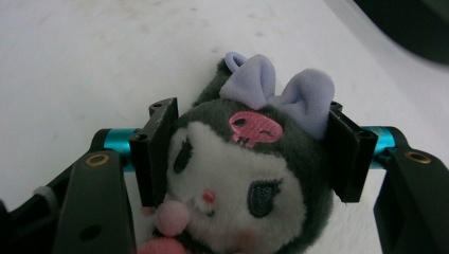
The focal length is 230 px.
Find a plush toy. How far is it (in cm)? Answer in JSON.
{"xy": [247, 204], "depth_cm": 7.5}
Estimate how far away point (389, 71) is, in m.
0.159
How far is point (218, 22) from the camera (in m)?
0.144
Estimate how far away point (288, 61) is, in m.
0.145
